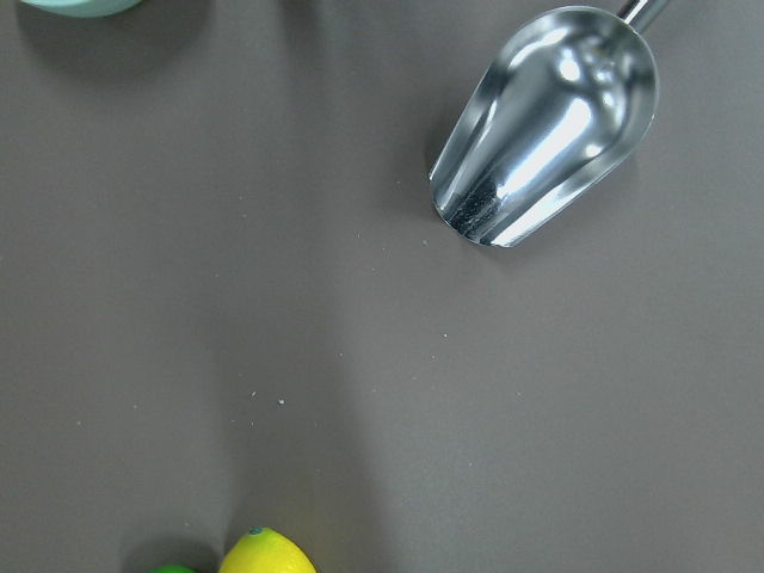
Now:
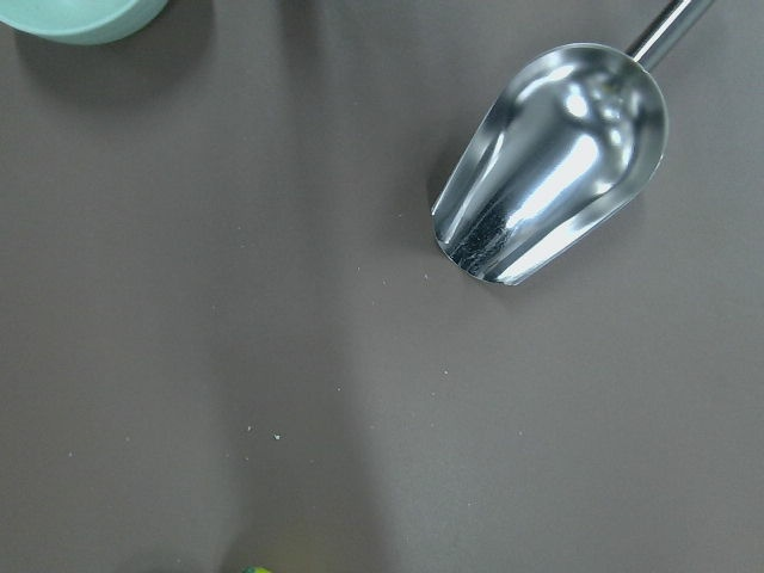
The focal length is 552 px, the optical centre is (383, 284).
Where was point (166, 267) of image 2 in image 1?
[169, 237]
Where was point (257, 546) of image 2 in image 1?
[263, 507]
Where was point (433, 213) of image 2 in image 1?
[431, 179]
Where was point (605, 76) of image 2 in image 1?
[597, 40]
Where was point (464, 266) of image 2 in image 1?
[462, 231]
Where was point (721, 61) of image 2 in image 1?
[711, 25]
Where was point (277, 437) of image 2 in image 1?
[281, 402]
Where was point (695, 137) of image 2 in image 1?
[686, 101]
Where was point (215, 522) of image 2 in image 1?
[221, 485]
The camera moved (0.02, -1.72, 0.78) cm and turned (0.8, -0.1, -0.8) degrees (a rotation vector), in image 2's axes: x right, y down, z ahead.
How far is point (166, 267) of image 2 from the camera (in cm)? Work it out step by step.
Same point in image 1: (169, 237)
Lens distortion: small
Without the rotation = (169, 237) rotated by (-0.8, 0.1, 0.8) degrees = (171, 242)
Disparity in y = 242 − 267 = -25 px
Pixels from centre = 242 − 284 = -42 px
Depth = (focal length × move down − pixels from centre × move ahead) / disparity = (552 × (-1.72) − (-42) × 0.78) / (-25) = (-949.44 − (-32.76)) / (-25) = -916.68 / (-25) = 36.7 cm
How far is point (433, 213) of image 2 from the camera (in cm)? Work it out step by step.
Same point in image 1: (431, 179)
Lens distortion: small
Without the rotation = (431, 179) rotated by (-0.8, 0.1, 0.8) degrees = (433, 188)
Disparity in y = 188 − 213 = -25 px
Pixels from centre = 188 − 284 = -96 px
Depth = (focal length × move down − pixels from centre × move ahead) / disparity = (552 × (-1.72) − (-96) × 0.78) / (-25) = (-949.44 − (-74.88)) / (-25) = -874.56 / (-25) = 35.0 cm
